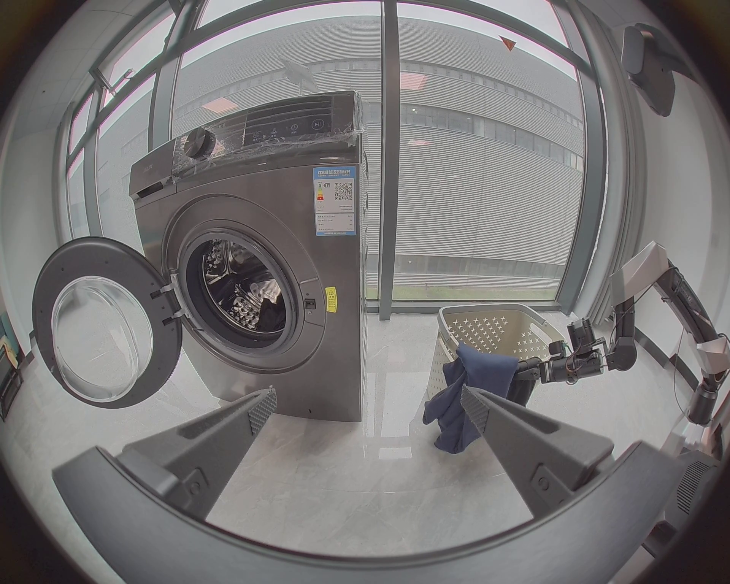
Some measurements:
Quick one: depth of the basket at pixel column 495, row 307? (Unit: cm)
It's roughly 60.5cm from the lens.
Which of point column 510, row 265 and point column 385, row 235 is at the greater distance from the camera?
My answer is point column 510, row 265.
What depth does the camera see point column 377, row 205 at? (Unit: cm)
Depth: 94.4cm.
How far off is point column 386, row 467 from whoever took this picture? (Unit: cm)
45.2cm.
How far off is point column 485, row 170 from whoever took this picture? (Unit: cm)
89.6cm or so.
What's the camera depth reading for point column 415, row 243? (Unit: cm)
Depth: 110.4cm.
Would you say point column 202, row 173 sits under 50cm away from the camera? Answer yes or no.
yes
